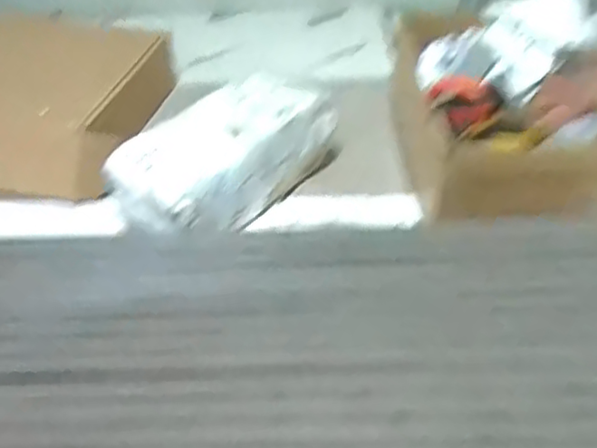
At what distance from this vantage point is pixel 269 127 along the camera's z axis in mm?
683

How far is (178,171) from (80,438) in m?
0.27

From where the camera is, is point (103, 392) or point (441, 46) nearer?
point (103, 392)

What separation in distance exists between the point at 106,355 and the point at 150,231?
16.1cm

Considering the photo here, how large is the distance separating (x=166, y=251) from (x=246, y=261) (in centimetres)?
8.6

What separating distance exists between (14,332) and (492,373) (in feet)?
1.26

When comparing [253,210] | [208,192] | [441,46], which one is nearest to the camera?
[208,192]

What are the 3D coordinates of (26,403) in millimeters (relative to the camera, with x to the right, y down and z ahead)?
(-208, 137, 491)

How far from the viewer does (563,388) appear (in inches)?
18.84

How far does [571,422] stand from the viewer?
18.26 inches

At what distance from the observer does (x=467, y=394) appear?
1.589 ft

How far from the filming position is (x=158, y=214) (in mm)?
633

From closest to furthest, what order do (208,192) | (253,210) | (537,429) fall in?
1. (537,429)
2. (208,192)
3. (253,210)

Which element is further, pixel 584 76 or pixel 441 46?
pixel 441 46

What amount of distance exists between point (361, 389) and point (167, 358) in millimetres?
153

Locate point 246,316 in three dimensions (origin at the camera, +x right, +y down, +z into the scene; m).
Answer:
(-0.044, 0.078, 0.554)

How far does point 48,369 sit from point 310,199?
368 mm

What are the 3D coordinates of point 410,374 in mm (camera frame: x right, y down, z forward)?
(85, 114, 501)

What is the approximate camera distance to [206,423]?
476mm

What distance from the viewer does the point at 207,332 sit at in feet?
1.77

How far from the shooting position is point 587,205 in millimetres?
669

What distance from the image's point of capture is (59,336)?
0.53 meters

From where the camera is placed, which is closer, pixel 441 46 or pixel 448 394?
pixel 448 394
